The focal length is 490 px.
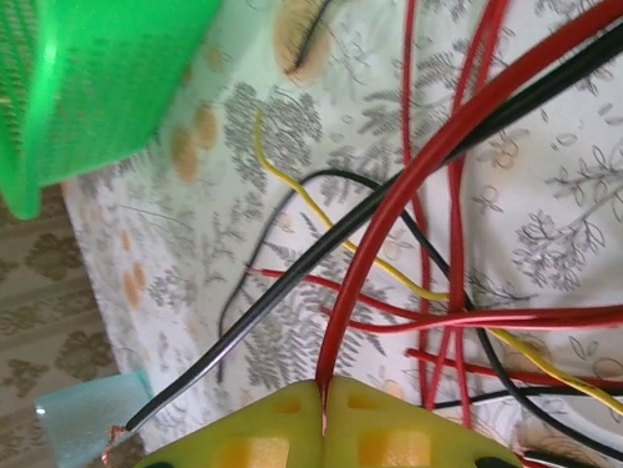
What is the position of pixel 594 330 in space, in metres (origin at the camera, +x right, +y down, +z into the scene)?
(0.085, 0.029, 0.145)

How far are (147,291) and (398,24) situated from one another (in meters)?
0.36

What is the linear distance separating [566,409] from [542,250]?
0.05m

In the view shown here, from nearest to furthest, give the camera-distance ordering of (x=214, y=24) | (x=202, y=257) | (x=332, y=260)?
(x=332, y=260) → (x=214, y=24) → (x=202, y=257)

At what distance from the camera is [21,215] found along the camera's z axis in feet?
1.05

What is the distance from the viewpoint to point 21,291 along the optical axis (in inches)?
25.22

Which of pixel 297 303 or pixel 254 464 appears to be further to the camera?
pixel 297 303

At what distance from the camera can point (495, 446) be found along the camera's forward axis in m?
0.07

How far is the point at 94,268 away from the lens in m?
0.59

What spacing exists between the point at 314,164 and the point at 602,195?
12.5 cm

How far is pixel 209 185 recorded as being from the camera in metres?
0.31

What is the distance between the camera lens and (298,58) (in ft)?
0.71

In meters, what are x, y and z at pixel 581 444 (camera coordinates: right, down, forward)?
(0.087, 0.068, 0.156)

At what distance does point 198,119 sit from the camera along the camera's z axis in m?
0.30

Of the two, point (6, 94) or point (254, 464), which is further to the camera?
point (6, 94)

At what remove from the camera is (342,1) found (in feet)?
0.63

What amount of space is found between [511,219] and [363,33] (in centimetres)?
9.1

